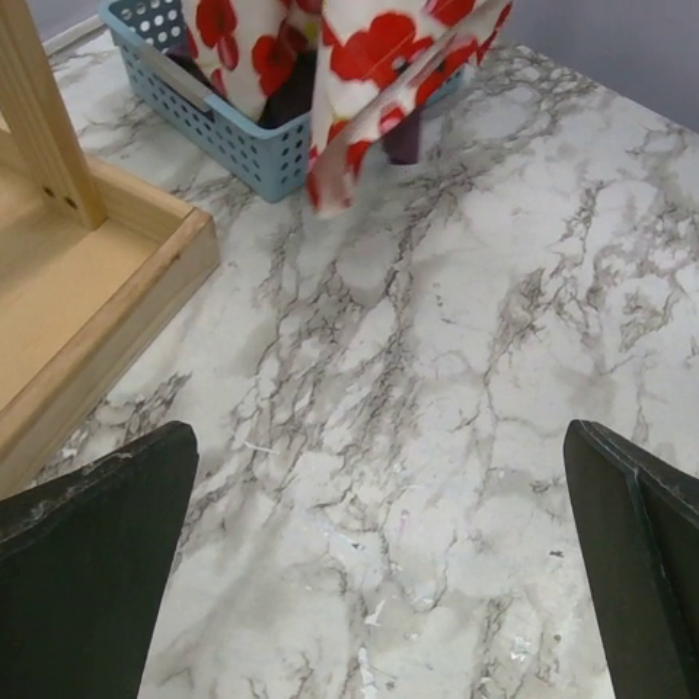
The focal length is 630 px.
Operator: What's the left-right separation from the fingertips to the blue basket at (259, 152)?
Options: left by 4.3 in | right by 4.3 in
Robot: left by 4.3 in
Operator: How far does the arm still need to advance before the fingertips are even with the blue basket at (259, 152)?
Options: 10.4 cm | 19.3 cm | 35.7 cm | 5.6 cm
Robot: 35.7 cm
